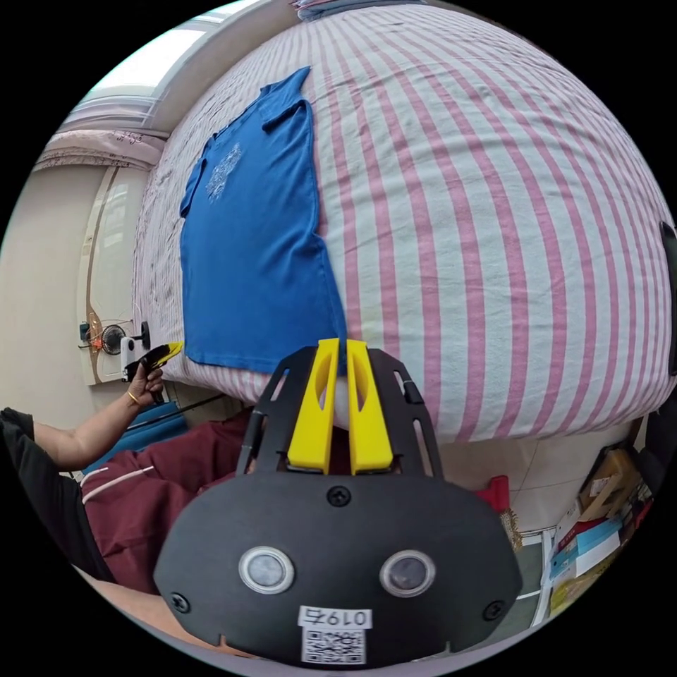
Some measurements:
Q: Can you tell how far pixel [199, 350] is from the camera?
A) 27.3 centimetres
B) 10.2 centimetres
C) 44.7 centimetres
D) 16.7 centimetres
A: C
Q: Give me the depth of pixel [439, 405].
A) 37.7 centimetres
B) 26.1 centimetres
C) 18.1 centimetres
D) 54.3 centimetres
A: C
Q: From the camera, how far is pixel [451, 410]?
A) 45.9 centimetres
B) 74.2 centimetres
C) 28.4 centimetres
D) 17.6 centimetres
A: D
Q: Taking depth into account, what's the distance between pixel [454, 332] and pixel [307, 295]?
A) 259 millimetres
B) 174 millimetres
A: B
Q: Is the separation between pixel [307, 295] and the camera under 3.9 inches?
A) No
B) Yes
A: A
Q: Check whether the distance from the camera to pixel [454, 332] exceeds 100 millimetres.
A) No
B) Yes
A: B
